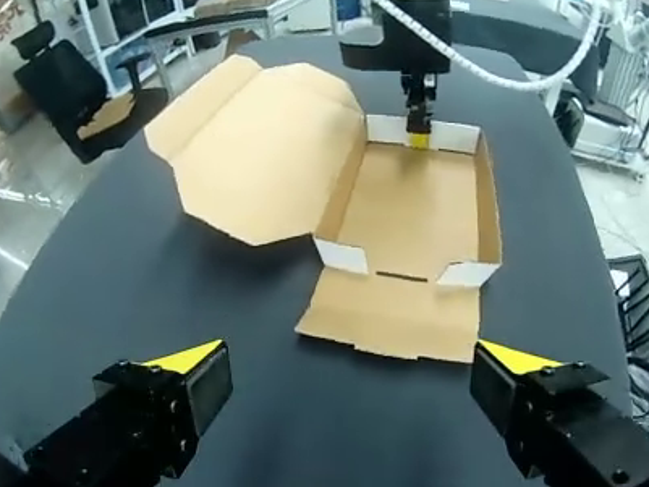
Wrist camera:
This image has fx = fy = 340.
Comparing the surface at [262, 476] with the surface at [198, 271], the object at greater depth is the surface at [198, 271].
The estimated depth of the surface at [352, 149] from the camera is 35 centimeters.
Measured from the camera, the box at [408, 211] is 34 centimeters away.
